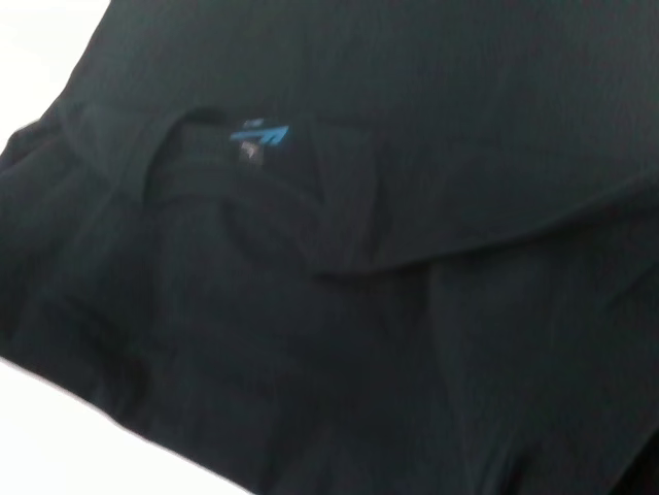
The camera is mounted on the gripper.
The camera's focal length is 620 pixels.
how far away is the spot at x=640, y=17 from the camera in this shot 29.6 cm
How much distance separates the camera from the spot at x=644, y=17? 29.5 cm
